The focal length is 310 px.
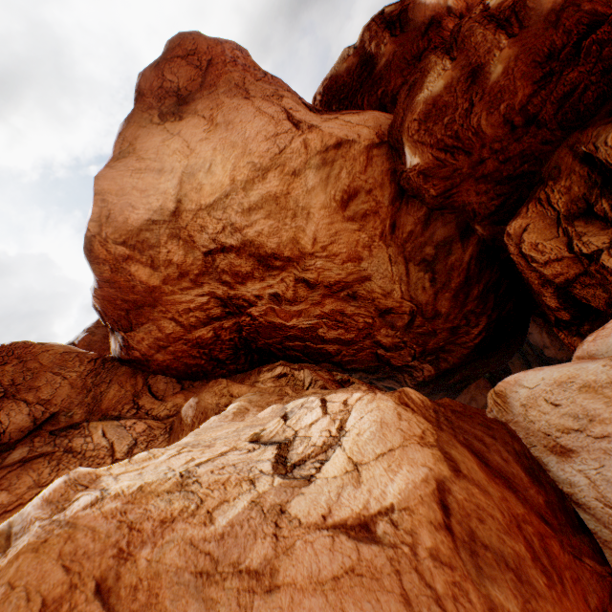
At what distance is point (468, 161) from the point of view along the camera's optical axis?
12586 mm

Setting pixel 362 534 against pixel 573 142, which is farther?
pixel 573 142

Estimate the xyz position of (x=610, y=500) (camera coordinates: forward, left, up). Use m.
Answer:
(5.27, -5.24, -3.35)

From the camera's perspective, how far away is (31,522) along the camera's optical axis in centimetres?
441

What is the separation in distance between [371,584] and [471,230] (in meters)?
14.9

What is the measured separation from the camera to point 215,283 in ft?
52.0

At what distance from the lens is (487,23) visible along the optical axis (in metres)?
10.5

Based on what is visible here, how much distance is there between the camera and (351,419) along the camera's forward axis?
6539 mm

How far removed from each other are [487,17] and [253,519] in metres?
15.9

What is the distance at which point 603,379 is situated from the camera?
5.51m

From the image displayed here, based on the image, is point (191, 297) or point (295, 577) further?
point (191, 297)

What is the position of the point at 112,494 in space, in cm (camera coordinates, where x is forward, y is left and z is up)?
(496, 314, -306)

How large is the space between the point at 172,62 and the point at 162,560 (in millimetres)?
22023

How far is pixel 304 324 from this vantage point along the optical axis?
16.7 meters

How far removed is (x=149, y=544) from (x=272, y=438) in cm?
315

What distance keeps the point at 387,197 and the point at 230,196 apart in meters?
7.22

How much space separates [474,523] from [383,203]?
12.7 meters

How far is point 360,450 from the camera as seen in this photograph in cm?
579

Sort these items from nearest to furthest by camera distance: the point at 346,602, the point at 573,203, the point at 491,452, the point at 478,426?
1. the point at 346,602
2. the point at 491,452
3. the point at 478,426
4. the point at 573,203

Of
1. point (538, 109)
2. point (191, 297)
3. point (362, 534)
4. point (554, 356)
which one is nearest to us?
point (362, 534)

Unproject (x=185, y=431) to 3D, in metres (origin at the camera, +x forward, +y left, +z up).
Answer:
(14.30, 5.65, -5.88)

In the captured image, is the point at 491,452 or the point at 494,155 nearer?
the point at 491,452

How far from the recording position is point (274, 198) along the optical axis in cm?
1334
